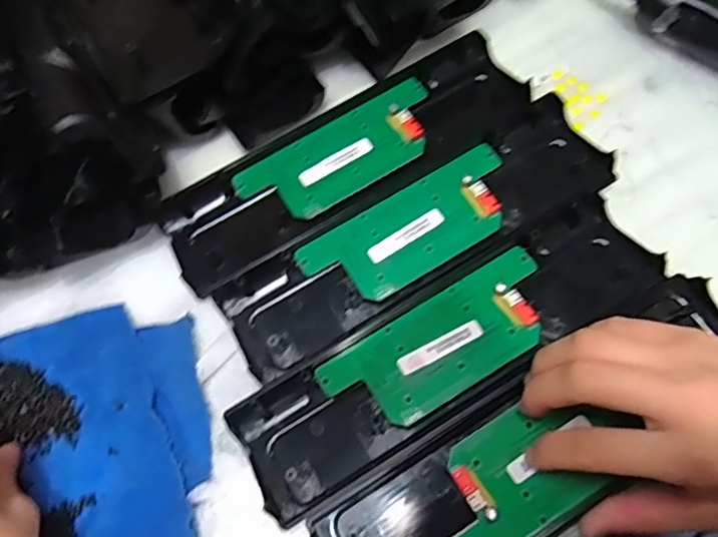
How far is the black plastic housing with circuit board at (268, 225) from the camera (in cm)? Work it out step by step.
Opposite edges: (175, 254), (505, 72)
Physical size ≈ 24.6 cm
Size in the image = sqrt((505 - 175)^2 + (254 - 72)^2) = 377 px
Focal length ≈ 580 px
Distance = focal length * physical size / size in the image = 580 * 24.6 / 377 = 37.8 cm
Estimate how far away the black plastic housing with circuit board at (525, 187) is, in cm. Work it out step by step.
Opposite edges: (224, 314), (576, 133)
Physical size ≈ 23.8 cm
Size in the image = sqrt((576 - 224)^2 + (314 - 133)^2) = 396 px
Distance = focal length * physical size / size in the image = 580 * 23.8 / 396 = 34.9 cm
